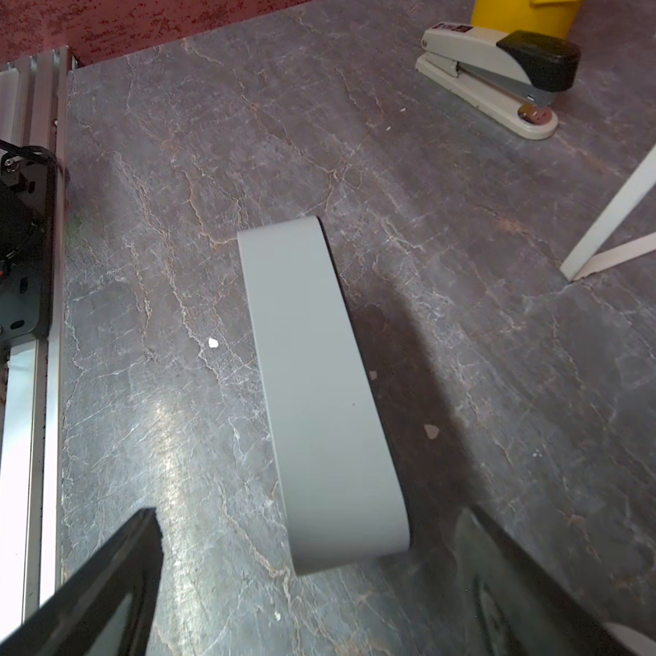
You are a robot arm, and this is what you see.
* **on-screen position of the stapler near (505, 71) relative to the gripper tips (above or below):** Above.
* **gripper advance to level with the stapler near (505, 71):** 31.5 cm.
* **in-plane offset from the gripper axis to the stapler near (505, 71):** 17.2 cm to the right, 12.5 cm up.
